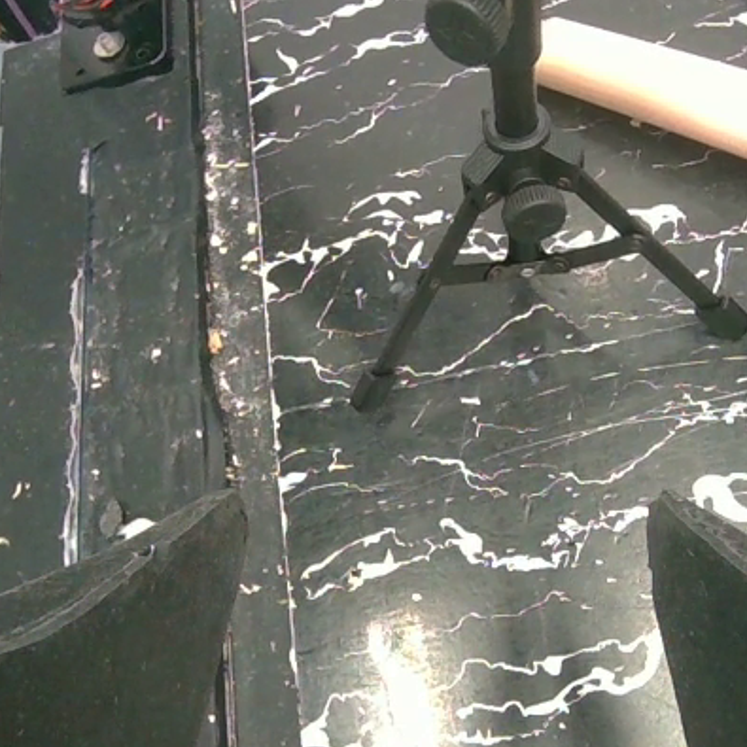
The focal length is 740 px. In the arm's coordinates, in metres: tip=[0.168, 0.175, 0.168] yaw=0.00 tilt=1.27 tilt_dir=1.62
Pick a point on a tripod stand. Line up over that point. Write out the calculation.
Tripod stand: pixel (483, 8)
Spot straight below the gripper: (511, 614)
Gap right in the picture ≈ 0.012 m (measured in the arm's xy plane; from this camera angle, the point appears left of the landing spot)
Gap up in the picture ≈ 0.128 m
Picture right, in the arm's axes = (cos(yaw), sin(yaw)) = (cos(0.00), sin(0.00)) = (1.000, 0.000)
Picture up, in the arm's axes = (-sin(yaw), cos(yaw)) = (0.000, 1.000)
Move = gap right × picture right + gap up × picture up = 0.012 × (1.000, 0.000) + 0.128 × (0.000, 1.000) = (0.012, 0.128) m
Goal = tip + move = (0.168, 0.175) + (0.012, 0.128) = (0.180, 0.303) m
Length of the move = √(0.012² + 0.128²) = 0.129 m
Lined up before moving (within 0.02 m)? 0.129 ≥ 0.02, so no
